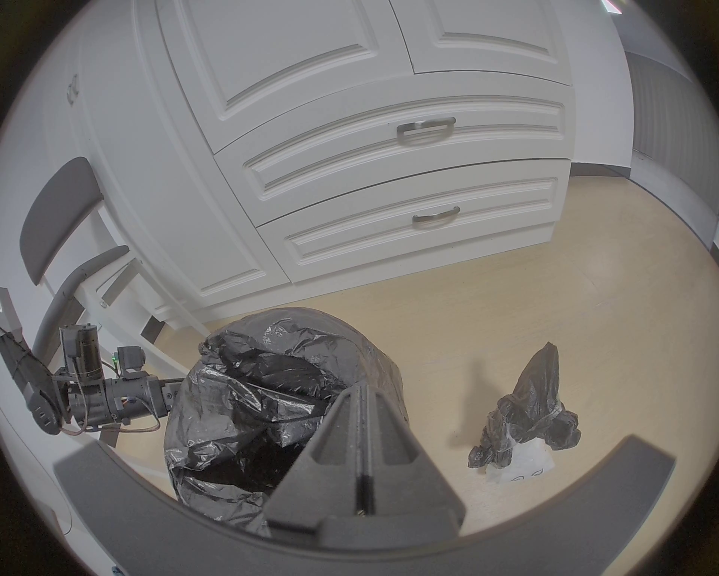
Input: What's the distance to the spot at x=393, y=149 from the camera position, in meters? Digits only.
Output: 0.31
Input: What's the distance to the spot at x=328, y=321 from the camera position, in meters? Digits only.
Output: 0.16
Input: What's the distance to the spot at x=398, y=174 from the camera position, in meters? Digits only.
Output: 0.34
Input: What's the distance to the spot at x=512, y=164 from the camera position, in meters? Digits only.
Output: 0.31
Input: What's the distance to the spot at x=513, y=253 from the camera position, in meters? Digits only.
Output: 0.46
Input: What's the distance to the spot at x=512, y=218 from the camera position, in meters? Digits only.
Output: 0.39
